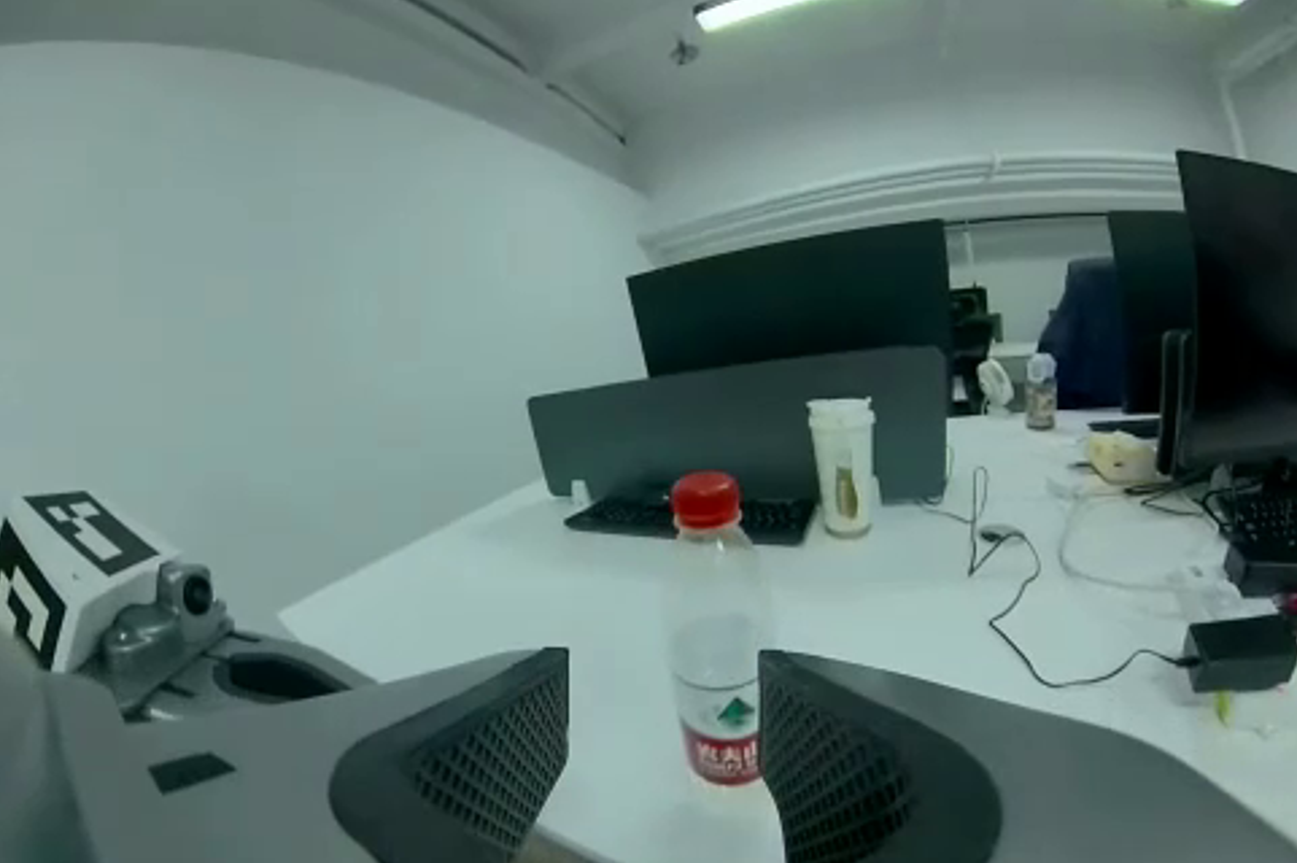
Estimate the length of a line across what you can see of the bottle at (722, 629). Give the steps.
True size ~ 4.9 cm
Endpoints: (667, 629), (767, 629)
Size in the image = 767 - 667 = 100 px
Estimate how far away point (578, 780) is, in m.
0.261
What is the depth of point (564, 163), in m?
2.349
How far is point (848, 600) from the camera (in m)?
0.425
